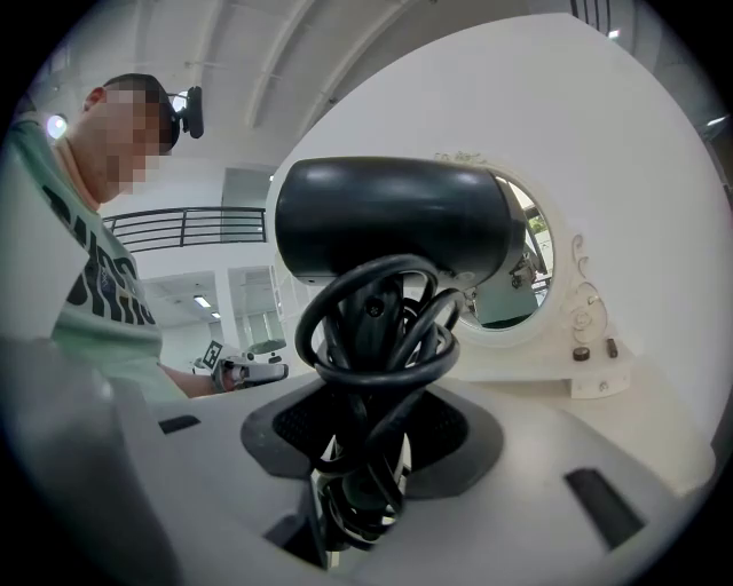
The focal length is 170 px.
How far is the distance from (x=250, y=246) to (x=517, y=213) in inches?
143.25

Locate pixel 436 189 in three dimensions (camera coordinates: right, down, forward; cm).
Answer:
(3.4, -5.0, 7.6)

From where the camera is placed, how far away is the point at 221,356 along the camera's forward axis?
25.4 cm

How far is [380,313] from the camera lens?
9.0 cm

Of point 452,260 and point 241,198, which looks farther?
point 241,198

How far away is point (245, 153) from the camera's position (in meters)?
2.859

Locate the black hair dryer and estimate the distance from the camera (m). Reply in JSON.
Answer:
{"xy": [394, 218], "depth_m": 0.078}

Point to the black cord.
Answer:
(377, 338)

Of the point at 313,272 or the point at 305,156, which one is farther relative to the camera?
the point at 305,156

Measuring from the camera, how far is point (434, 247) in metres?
0.085

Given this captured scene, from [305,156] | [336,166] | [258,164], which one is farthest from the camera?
[258,164]

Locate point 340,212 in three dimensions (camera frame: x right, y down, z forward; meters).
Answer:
(-0.013, -0.037, 0.077)

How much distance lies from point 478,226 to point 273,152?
16.817 feet

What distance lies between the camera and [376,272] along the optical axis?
79mm

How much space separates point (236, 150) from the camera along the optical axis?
8.823 ft

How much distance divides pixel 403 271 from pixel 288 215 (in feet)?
0.209

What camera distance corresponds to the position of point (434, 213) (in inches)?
3.04

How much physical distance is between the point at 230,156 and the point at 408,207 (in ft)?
16.621

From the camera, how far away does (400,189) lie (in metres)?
0.076
